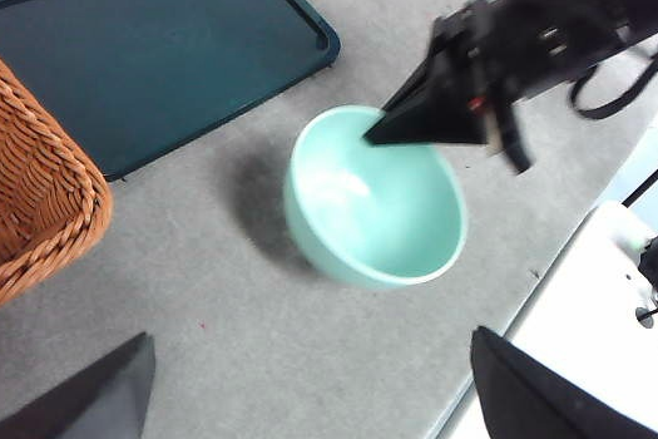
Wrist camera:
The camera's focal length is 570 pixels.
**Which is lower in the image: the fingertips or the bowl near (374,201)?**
The fingertips are lower in the image.

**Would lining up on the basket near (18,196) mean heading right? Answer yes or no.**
no

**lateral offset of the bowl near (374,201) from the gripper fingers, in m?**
Roughly 0.042 m right for the bowl near (374,201).

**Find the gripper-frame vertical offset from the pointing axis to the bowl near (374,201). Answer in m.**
Move the gripper 0.069 m down.

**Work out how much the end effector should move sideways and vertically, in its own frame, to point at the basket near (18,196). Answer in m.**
Go 0.168 m left and 0.035 m down.

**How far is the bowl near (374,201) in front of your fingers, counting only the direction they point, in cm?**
Approximately 28.6 cm.

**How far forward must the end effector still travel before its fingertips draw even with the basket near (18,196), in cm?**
Looks like 19.9 cm.

